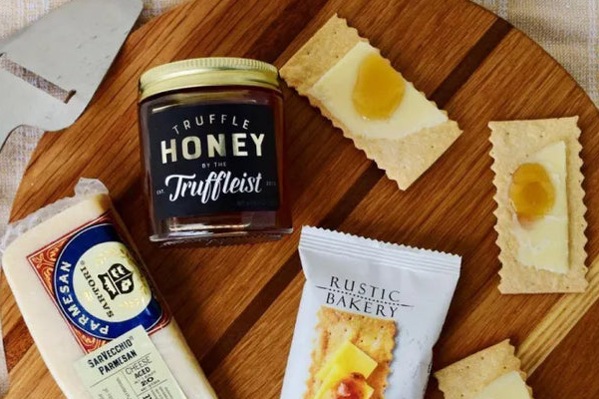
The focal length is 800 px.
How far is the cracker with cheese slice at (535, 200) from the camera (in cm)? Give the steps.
Edge pixels: (534, 119), (545, 294)
Physical size ≈ 8.4 cm
Apparent size = √((545 − 534)² + (294 − 119)²) = 175 px
Distance from the camera = focal length × physical size / apparent size = 800 × 8.4 / 175 = 38.4 cm
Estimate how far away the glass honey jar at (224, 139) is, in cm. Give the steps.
Edge pixels: (211, 57), (211, 240)
Physical size ≈ 7.9 cm
Apparent size = 240 − 57 = 183 px
Distance from the camera = focal length × physical size / apparent size = 800 × 7.9 / 183 = 34.5 cm
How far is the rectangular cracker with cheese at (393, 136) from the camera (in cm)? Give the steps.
Edge pixels: (305, 43), (434, 162)
Physical size ≈ 8.5 cm
Apparent size = √((434 − 305)² + (162 − 43)²) = 176 px
Distance from the camera = focal length × physical size / apparent size = 800 × 8.5 / 176 = 38.6 cm
